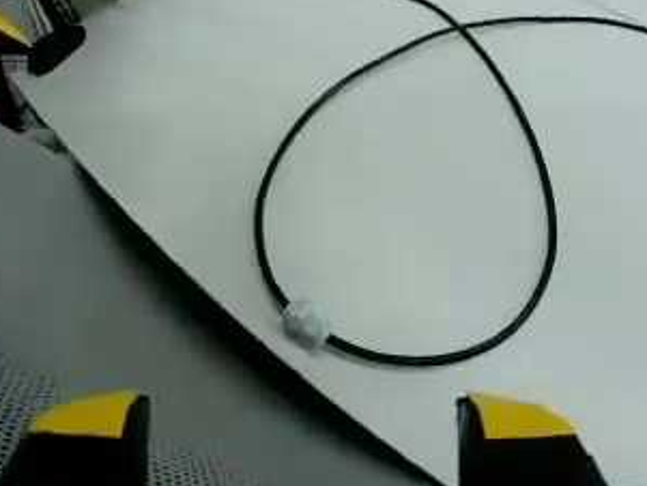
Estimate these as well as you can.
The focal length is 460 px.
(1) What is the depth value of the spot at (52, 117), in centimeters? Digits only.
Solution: 44.9
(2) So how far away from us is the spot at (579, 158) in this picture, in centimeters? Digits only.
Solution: 35.0
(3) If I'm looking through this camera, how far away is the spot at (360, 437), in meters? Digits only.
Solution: 0.267
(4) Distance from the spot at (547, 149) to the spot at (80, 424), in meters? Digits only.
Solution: 0.388
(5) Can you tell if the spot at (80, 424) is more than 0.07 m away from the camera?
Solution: yep
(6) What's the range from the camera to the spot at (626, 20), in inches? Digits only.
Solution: 18.0
